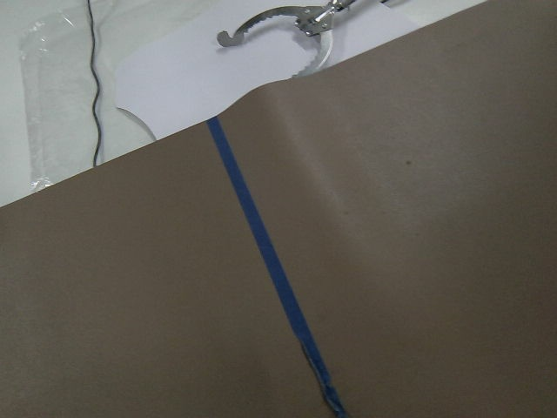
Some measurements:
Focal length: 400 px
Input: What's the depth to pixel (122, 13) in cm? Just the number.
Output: 55.6
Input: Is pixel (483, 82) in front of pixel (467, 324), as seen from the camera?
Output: Nope
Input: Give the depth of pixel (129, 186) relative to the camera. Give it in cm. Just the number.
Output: 32.2
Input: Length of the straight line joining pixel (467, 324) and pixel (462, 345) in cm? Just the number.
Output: 1.4
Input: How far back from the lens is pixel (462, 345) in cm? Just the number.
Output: 25.5
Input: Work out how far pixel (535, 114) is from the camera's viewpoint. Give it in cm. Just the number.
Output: 32.2
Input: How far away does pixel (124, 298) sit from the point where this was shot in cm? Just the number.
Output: 28.5
